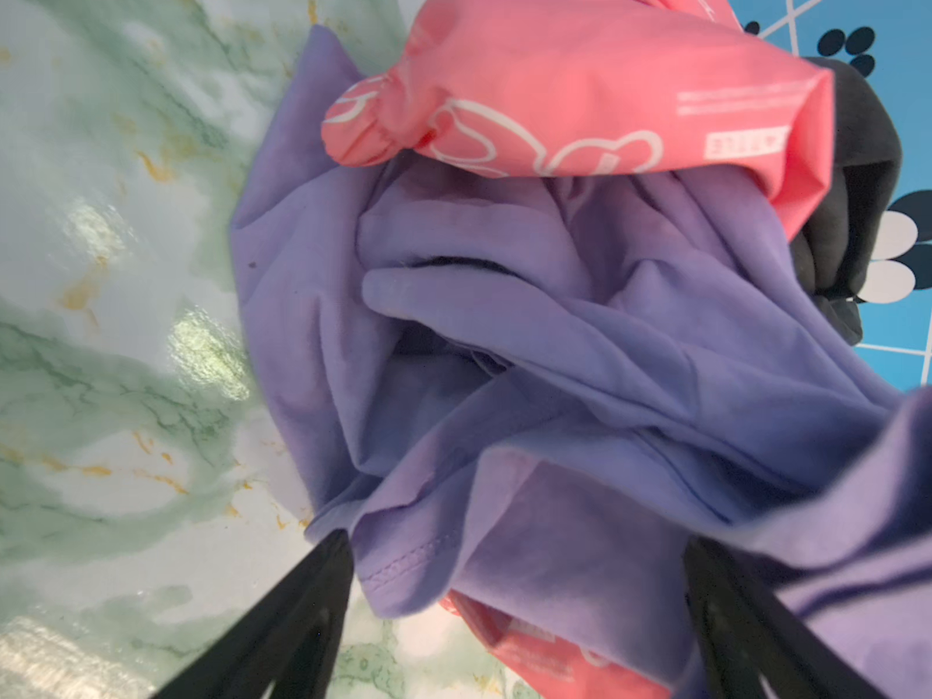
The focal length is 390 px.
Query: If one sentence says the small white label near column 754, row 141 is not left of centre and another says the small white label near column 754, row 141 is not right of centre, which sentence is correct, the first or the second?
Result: The first
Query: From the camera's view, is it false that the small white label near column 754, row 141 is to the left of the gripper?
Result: Yes
